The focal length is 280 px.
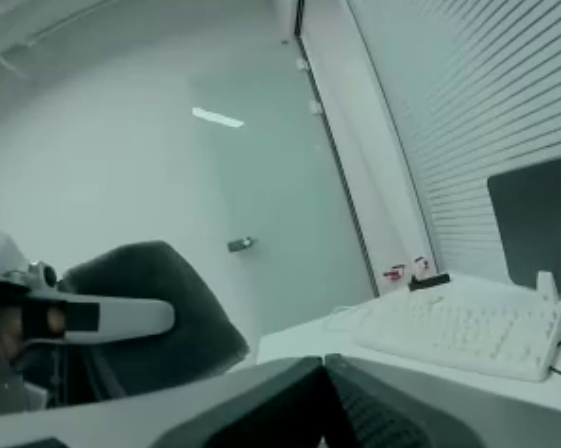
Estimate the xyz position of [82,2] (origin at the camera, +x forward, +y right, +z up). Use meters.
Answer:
(1.885, -1.789, 1.885)

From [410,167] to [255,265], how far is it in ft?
4.278

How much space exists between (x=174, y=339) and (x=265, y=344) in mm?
568

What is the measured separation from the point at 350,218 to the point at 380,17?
127.5 cm

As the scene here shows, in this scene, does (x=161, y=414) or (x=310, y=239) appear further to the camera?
(x=310, y=239)

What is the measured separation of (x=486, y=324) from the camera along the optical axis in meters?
0.376

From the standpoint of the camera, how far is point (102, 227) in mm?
2007

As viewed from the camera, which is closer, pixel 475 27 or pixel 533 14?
pixel 533 14

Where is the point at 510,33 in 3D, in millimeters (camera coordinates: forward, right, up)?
(350, 399, 342)

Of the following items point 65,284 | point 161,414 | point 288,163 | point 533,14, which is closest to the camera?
point 161,414

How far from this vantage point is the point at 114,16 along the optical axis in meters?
2.018

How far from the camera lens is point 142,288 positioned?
7.94 inches

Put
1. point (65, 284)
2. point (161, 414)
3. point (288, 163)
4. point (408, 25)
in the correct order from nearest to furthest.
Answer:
point (161, 414), point (65, 284), point (408, 25), point (288, 163)

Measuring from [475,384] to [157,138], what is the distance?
86.06 inches

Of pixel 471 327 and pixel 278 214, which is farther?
pixel 278 214

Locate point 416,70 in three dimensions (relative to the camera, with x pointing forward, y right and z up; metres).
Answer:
(0.675, 0.368, 0.426)

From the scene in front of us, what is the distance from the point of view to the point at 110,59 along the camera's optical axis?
78.87 inches

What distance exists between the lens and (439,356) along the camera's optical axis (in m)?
0.374

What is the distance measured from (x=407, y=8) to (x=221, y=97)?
1.547m

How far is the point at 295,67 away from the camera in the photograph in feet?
6.139

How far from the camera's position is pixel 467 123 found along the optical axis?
1.813ft

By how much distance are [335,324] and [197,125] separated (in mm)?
1719

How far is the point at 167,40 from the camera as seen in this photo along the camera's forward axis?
1971 mm
